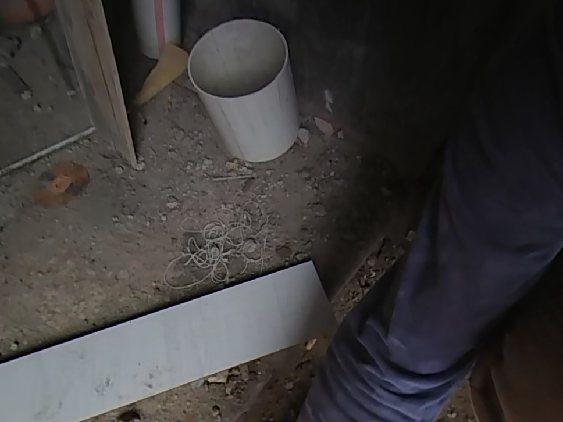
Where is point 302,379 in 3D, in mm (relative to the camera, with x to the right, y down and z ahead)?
(29, 241, 544)

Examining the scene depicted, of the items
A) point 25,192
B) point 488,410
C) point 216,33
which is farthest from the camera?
point 25,192

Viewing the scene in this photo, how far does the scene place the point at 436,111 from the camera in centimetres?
49.2

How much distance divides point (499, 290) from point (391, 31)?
1.096 ft

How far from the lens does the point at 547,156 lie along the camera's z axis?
0.630 feet

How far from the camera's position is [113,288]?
55.0cm

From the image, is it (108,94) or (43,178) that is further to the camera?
(43,178)

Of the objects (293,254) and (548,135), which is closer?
(548,135)

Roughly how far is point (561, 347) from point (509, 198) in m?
0.083

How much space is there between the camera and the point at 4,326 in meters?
0.536

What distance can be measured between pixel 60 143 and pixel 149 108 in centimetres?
17.5

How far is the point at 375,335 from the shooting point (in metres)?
0.315

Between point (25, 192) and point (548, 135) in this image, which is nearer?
point (548, 135)

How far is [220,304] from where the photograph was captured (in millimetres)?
508

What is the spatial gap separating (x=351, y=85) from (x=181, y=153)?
31.6 cm

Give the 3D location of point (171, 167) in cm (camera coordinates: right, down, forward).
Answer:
(-19.0, -7.5, 65.9)

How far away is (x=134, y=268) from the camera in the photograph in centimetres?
56.3

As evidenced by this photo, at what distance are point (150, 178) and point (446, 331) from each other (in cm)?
52.6

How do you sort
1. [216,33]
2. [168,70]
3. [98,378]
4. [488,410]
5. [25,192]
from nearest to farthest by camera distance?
[488,410] → [98,378] → [216,33] → [25,192] → [168,70]

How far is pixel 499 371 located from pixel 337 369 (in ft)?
0.428

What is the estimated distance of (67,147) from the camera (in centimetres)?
70.3

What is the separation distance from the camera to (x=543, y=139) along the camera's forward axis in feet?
0.620

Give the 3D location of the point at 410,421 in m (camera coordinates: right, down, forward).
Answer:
(0.104, 0.169, 0.306)
